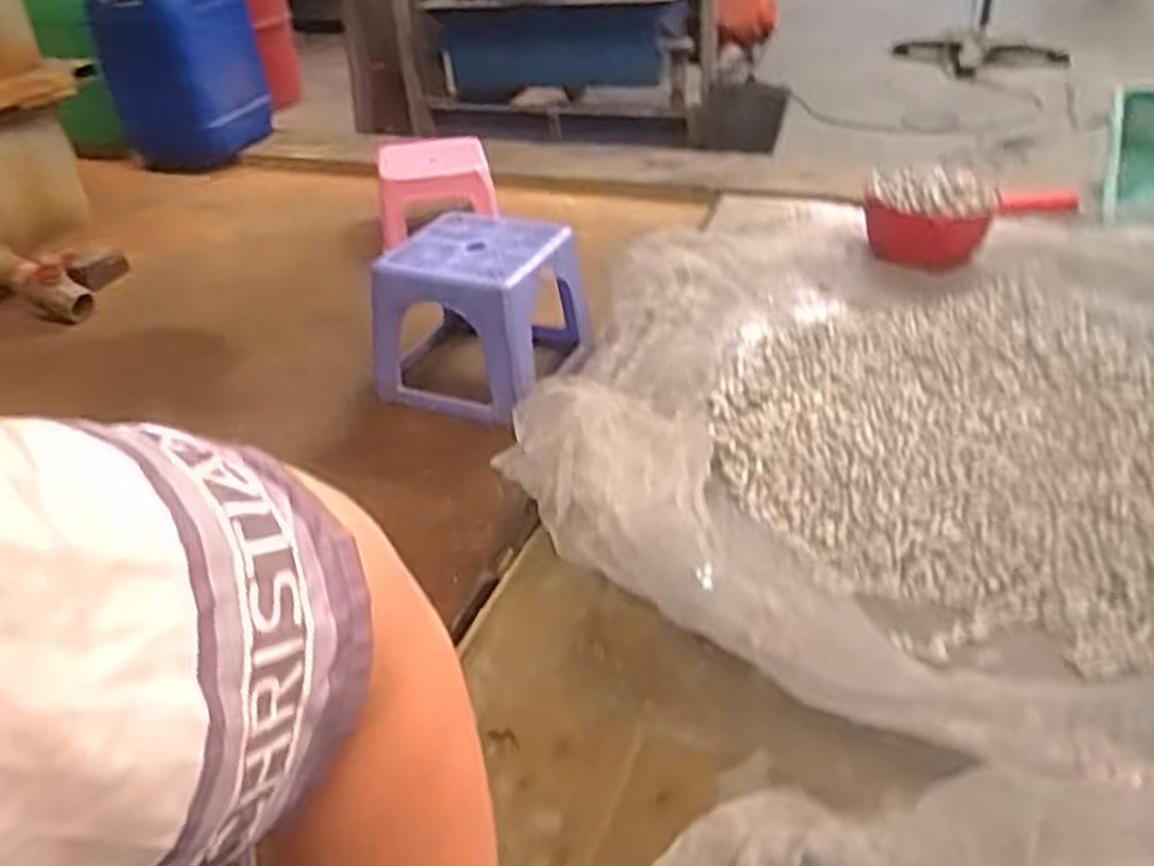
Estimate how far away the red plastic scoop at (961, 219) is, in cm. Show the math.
Endpoints: (862, 207), (1081, 207)
Actual size ≈ 31.3 cm
Size in pixels = 1081 − 862 = 219 px
Focal length ≈ 920 px
Depth = focal length × actual size / size in pixels = 920 × 31.3 / 219 = 131.5 cm
